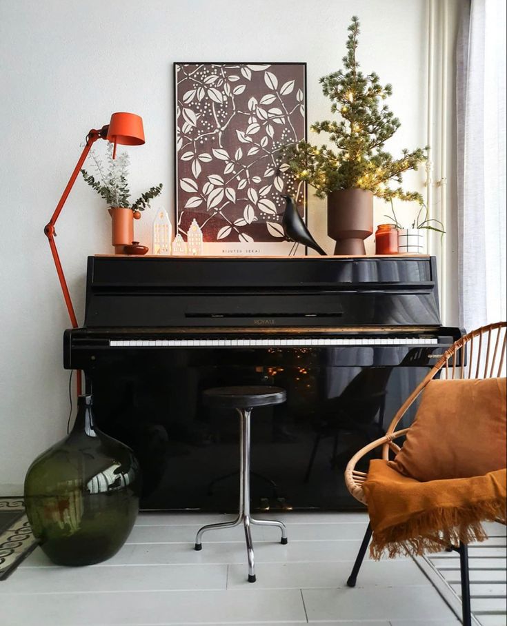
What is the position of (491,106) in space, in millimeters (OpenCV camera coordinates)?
(1135, -986, 2348)

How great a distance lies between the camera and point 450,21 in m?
2.83

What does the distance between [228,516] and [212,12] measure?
2.77m

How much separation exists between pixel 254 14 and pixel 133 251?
1.58 meters

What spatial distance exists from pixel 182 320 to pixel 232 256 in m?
0.41

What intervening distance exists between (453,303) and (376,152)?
977mm

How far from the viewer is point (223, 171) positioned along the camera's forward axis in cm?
285

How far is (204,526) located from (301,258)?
1325 millimetres

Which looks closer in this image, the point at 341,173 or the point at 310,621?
the point at 310,621

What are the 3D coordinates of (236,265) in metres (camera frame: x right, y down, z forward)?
(-0.09, -0.24, 2.46)

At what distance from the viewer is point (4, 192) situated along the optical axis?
2816 millimetres

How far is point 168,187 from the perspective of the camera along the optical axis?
2848 millimetres

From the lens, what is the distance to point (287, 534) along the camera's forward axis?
2.19 metres

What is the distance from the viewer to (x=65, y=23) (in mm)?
2830

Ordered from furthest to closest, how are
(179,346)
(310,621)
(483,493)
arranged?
(179,346)
(310,621)
(483,493)

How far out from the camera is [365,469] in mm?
2422

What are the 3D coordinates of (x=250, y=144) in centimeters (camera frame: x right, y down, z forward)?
(-2, -98, 285)

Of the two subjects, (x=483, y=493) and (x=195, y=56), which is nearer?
(x=483, y=493)

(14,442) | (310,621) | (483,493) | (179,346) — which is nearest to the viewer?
(483,493)

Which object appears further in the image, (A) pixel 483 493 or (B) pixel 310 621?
(B) pixel 310 621

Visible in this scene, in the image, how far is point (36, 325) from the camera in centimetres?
280

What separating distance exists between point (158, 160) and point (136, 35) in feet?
2.40

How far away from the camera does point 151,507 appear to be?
240 centimetres
